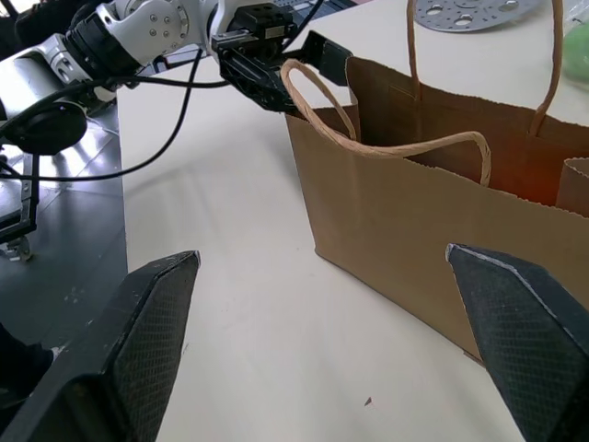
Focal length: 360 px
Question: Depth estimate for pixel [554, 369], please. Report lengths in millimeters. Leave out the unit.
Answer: 62

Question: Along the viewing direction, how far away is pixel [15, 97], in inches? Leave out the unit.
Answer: 11.7

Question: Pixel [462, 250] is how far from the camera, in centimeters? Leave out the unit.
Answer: 9.6

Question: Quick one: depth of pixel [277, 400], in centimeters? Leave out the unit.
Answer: 25.6

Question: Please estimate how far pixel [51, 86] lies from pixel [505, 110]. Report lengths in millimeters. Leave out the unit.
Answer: 347

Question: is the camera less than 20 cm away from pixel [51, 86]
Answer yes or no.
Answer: no

